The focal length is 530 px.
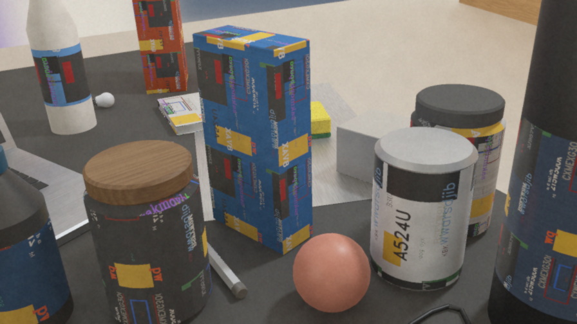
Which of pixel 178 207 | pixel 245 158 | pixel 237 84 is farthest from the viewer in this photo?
pixel 245 158

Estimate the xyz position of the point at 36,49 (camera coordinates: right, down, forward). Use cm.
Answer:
(-31.6, -14.1, 66.1)

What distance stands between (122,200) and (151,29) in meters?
0.54

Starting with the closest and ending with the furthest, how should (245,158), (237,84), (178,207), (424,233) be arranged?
(178,207)
(424,233)
(237,84)
(245,158)

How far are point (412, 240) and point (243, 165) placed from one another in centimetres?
15.2

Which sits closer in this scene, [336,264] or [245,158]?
[336,264]

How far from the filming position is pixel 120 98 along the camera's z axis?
2.747ft

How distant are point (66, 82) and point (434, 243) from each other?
1.704ft

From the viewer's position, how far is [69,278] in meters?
0.43

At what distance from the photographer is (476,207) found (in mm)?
446

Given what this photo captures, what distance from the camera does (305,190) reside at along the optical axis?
450 millimetres

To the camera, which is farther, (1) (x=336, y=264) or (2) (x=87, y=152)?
(2) (x=87, y=152)

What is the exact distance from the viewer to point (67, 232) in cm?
47.9

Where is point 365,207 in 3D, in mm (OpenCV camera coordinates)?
(76, 45, 520)

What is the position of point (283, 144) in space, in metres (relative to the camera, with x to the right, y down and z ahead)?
(-0.004, -0.014, 0.409)

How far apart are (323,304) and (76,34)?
0.51 metres

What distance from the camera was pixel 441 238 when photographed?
381mm

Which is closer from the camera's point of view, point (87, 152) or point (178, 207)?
point (178, 207)

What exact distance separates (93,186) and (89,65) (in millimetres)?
758

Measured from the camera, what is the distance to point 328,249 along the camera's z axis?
36.7 centimetres

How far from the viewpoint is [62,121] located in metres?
0.70

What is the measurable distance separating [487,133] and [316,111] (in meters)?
0.29

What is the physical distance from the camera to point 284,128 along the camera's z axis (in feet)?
1.33
